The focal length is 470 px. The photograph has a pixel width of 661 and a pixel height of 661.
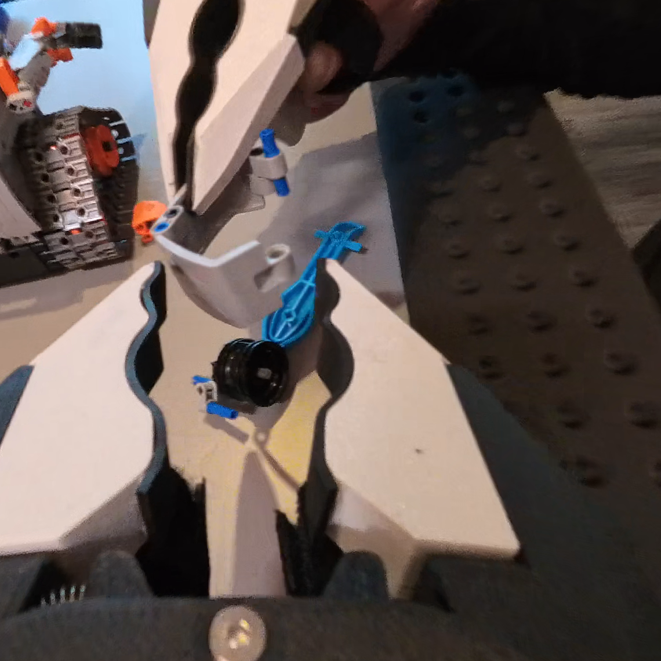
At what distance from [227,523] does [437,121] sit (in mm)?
258

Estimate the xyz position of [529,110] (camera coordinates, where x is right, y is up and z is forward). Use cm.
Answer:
(11.2, 13.2, 30.1)

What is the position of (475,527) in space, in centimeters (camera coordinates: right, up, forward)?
(1.8, -2.6, 7.0)

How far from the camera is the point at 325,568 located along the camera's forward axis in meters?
0.191

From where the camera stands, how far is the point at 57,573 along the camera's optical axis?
0.057m

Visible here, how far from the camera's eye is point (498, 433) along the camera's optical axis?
0.085 metres

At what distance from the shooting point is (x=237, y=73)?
14.8cm

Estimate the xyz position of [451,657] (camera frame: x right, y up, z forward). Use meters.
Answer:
(0.011, -0.033, 0.052)

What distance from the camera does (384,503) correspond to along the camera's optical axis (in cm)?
7.0

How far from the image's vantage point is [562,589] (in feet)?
0.213

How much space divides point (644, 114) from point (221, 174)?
1674 mm

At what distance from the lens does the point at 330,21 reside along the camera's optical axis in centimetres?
16.8

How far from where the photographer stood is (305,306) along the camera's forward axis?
0.825ft

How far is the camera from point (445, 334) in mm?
224

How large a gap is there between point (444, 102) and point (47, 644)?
1.089 feet
